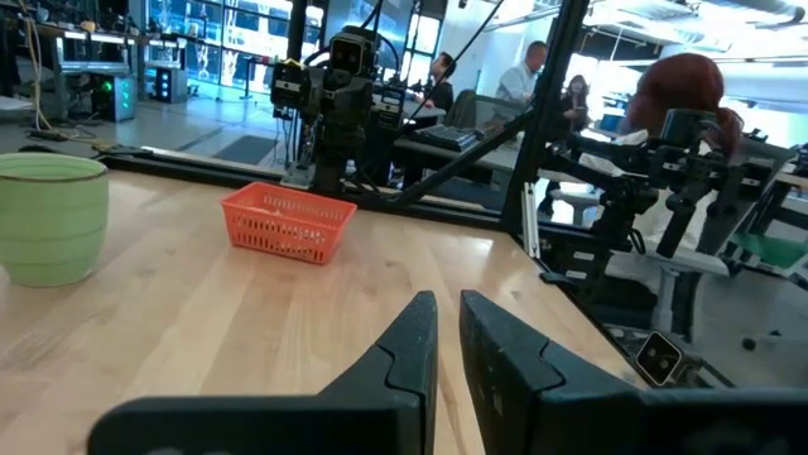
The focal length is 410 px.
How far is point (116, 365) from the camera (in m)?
0.294
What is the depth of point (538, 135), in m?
0.749
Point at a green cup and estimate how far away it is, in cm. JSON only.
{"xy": [54, 187], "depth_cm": 32.6}
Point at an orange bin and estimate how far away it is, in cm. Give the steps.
Position in the image: (287, 223)
Endpoints: (224, 208), (342, 235)
Apparent size = √((342 − 224)² + (235 − 208)²) = 121 px
True size ≈ 14.3 cm
Distance = focal length × true size ÷ apparent size = 410 × 14.3 ÷ 121 = 48.5 cm
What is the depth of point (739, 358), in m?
2.250
